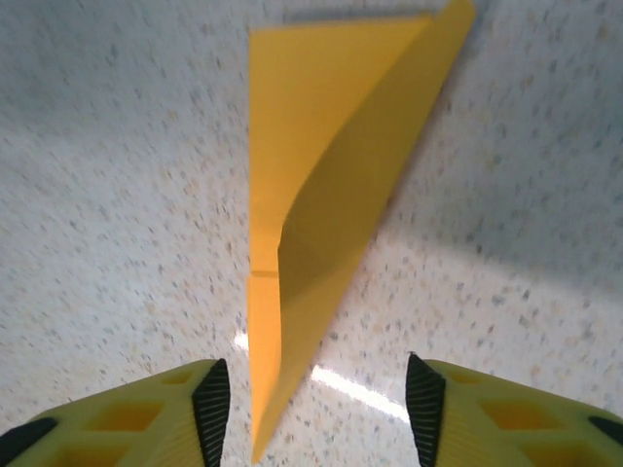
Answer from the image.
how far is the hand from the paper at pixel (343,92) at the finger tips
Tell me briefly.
Looks like 12.2 cm.
